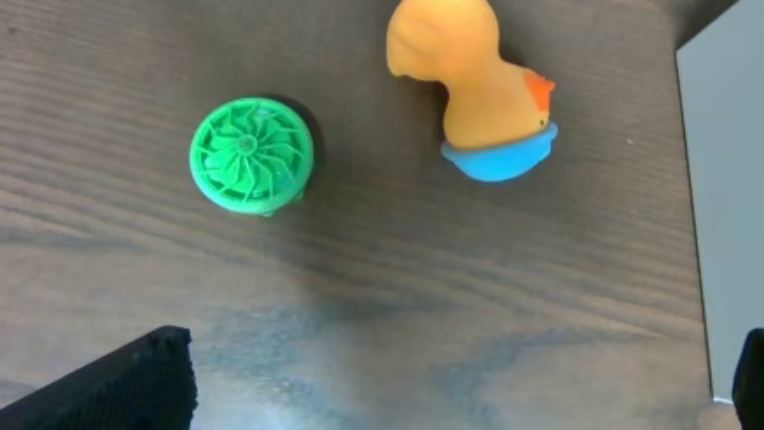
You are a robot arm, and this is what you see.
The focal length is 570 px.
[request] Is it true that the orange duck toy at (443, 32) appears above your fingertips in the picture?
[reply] yes
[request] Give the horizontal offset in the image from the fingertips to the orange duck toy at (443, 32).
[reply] 0.6 centimetres left
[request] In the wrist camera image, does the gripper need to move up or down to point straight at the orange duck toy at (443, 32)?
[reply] up
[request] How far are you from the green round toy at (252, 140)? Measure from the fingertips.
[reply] 17.7 centimetres
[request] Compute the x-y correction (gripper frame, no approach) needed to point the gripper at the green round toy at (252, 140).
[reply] 8.7 centimetres left / 2.9 centimetres down
